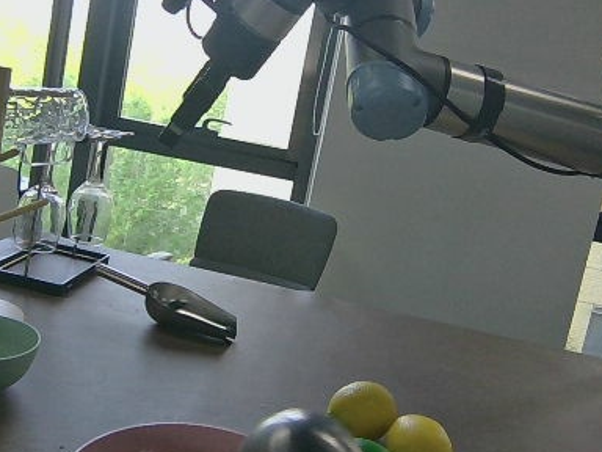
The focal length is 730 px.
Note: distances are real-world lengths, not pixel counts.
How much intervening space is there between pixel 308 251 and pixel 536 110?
5.072ft

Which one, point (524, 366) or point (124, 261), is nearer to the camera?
point (524, 366)

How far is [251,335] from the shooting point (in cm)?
112.0

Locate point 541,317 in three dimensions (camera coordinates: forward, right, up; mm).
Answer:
(2467, 784, -298)

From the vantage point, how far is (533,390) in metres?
1.137

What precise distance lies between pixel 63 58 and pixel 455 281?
1540mm

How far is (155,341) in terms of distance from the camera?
3.328 ft

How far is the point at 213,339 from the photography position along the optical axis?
1.063m

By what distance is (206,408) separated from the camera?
0.855 metres

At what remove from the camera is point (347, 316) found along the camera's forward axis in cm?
130.5

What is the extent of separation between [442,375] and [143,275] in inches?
21.24

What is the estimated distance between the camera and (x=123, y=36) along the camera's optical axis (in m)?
2.825

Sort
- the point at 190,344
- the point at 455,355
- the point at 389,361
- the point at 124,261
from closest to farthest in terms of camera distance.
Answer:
the point at 190,344, the point at 389,361, the point at 455,355, the point at 124,261

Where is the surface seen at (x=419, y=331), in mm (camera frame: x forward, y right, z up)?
(1298, 204, -183)

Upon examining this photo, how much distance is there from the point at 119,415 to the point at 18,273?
0.460 meters

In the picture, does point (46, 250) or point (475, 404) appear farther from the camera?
point (46, 250)

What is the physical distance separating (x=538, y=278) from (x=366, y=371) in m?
1.531

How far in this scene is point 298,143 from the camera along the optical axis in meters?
2.811

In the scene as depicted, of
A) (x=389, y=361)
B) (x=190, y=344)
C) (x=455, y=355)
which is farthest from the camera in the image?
(x=455, y=355)

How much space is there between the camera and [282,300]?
1.322m

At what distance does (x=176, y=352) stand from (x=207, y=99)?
371 millimetres

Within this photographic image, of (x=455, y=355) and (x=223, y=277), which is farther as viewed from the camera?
(x=223, y=277)

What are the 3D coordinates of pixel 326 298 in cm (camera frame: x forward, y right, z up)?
(139.1, 4.8, -13.7)
